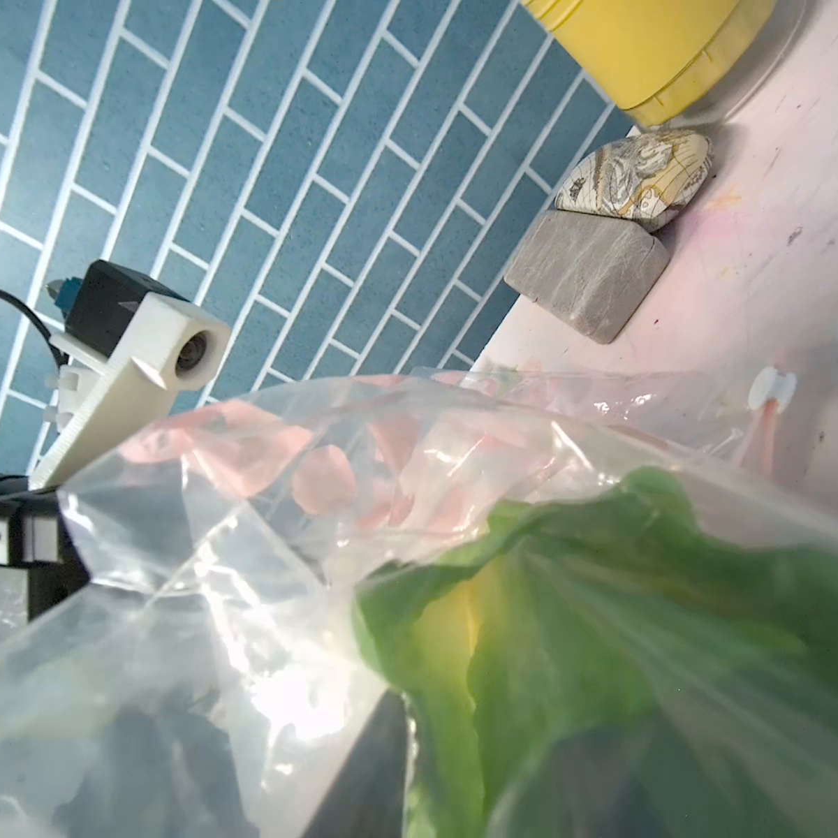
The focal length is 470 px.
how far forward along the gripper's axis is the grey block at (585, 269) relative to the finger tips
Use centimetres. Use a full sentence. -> Along the gripper's pointing direction, the grey block at (585, 269) lies ahead of the fingertips by 25.4 centimetres.
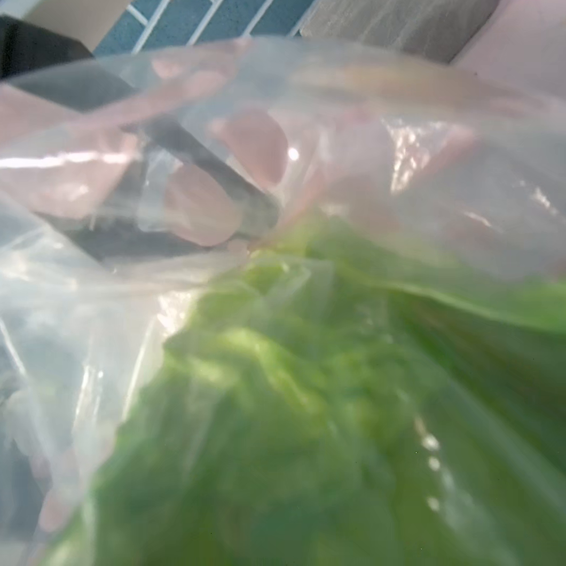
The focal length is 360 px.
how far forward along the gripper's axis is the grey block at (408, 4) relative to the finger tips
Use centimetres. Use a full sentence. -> Along the gripper's pointing direction, the grey block at (408, 4) lies ahead of the fingertips by 19.4 centimetres.
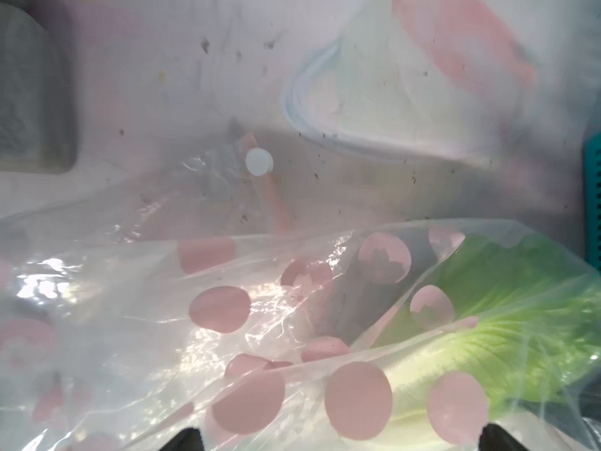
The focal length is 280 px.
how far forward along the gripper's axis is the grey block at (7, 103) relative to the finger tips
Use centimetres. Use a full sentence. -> Along the gripper's pointing direction, the grey block at (7, 103) lies ahead of the fingertips by 8.5 centimetres.
